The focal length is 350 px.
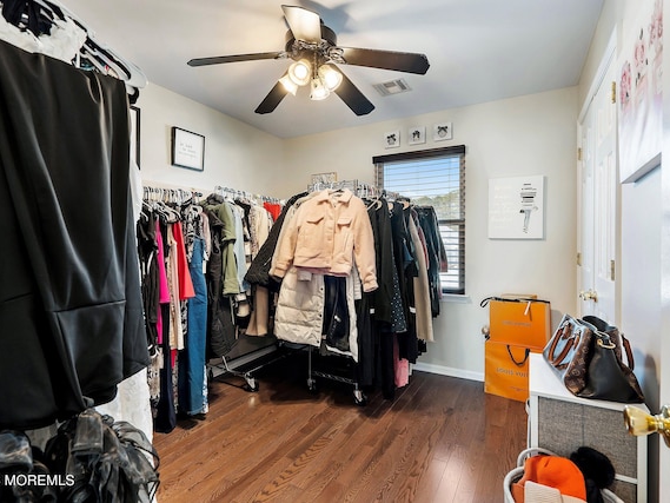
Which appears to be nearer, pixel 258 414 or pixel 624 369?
pixel 624 369

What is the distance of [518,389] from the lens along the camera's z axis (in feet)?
8.79

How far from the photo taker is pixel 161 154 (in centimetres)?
282

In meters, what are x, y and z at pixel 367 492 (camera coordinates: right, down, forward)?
(0.16, 1.16, 1.69)

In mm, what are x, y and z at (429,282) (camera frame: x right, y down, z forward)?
(764, 248, 2851)

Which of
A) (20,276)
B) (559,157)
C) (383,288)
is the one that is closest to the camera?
(20,276)

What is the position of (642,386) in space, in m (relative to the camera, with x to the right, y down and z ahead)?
(1.11, 0.49, 1.27)

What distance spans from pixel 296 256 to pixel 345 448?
3.99 feet

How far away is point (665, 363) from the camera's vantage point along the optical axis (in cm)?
65

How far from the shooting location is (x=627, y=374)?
3.91 feet

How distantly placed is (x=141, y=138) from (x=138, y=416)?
242 centimetres

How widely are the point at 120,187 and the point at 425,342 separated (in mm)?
2744

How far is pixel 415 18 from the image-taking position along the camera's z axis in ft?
6.37

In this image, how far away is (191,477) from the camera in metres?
1.80

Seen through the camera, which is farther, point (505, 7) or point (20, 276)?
point (505, 7)

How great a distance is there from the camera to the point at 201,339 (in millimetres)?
2336

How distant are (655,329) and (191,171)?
3134 millimetres

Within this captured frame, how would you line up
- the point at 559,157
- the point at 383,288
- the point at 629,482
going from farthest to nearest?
the point at 559,157 > the point at 383,288 > the point at 629,482

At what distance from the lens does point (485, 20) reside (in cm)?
196

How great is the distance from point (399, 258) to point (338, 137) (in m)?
1.86

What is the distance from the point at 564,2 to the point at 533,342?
7.08 ft

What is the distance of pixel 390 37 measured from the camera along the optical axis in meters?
2.13

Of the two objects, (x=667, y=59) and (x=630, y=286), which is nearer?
(x=667, y=59)
